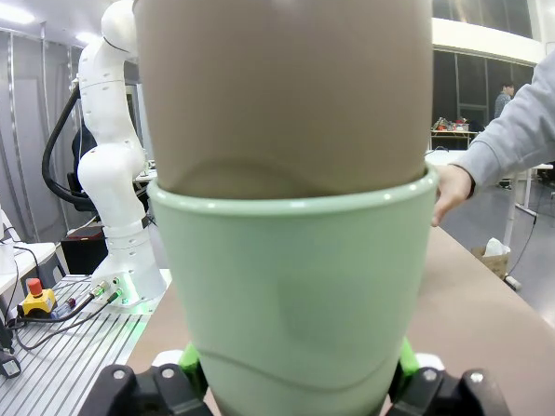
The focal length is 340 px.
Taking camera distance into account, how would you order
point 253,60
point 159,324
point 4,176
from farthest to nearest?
point 4,176
point 159,324
point 253,60

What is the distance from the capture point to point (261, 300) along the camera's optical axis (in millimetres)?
68

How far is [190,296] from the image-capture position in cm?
7.7

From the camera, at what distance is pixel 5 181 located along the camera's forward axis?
8.636ft

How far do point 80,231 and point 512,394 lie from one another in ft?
8.96

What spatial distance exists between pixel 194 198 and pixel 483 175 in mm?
521

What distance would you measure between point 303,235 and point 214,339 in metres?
0.04

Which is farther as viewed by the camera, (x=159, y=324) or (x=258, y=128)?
(x=159, y=324)

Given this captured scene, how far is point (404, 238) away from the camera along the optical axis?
68 millimetres

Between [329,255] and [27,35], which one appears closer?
[329,255]

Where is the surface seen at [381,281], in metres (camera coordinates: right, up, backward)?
(0.023, -0.016, -0.069)

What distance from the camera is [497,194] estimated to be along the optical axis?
4.18 meters

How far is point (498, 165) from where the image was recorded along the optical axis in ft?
1.46

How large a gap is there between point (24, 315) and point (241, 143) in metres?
0.95

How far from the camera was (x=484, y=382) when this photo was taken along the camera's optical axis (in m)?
0.08

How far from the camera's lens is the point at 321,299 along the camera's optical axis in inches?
2.62

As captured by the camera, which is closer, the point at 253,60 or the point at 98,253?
the point at 253,60

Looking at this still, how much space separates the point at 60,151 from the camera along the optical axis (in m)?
3.88

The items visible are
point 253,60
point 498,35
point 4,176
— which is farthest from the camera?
point 498,35

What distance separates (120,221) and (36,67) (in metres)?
3.97

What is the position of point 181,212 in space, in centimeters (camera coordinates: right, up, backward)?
(-2.0, -0.1, -6.7)

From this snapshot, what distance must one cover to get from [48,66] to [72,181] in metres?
2.22

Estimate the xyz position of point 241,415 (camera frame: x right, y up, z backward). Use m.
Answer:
(-0.011, -0.062, -0.087)
